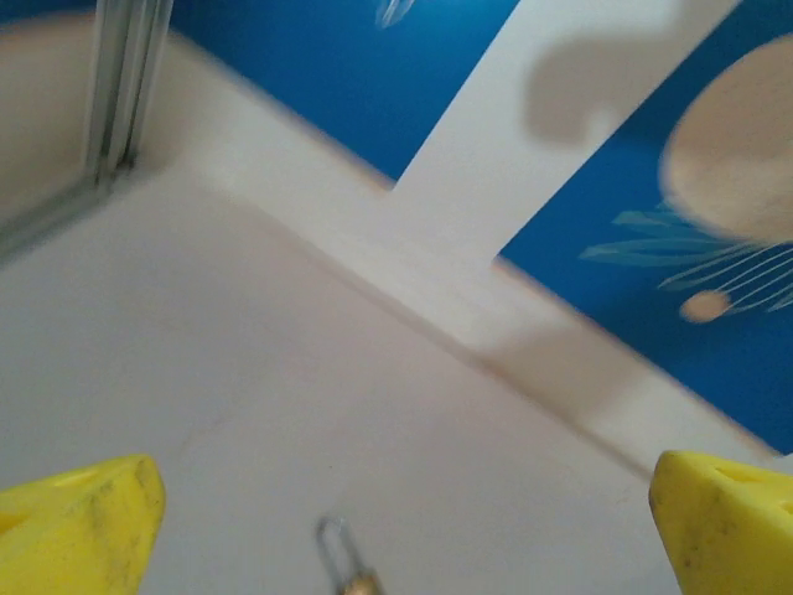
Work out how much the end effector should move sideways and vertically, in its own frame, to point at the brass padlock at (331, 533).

Left 5.3 centimeters; down 25.3 centimeters.

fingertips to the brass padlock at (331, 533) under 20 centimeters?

No.

